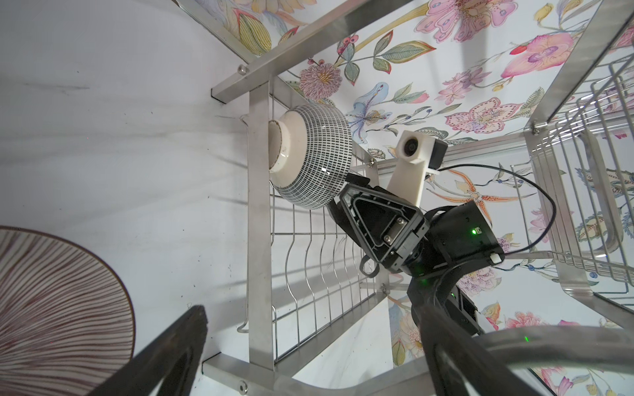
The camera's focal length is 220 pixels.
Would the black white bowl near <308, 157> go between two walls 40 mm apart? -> no
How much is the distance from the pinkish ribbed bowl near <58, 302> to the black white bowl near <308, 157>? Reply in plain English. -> Roughly 181 mm.
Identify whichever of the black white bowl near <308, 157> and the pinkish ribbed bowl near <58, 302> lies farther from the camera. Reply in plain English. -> The black white bowl sits farther back.
